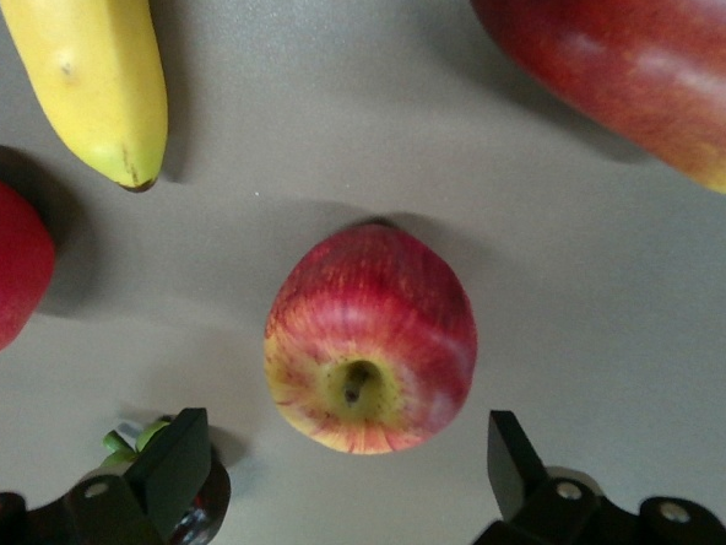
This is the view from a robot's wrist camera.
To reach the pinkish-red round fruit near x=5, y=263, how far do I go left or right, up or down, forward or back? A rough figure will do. left 5in / up 2in / forward 0in
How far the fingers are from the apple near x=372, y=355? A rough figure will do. ~2in
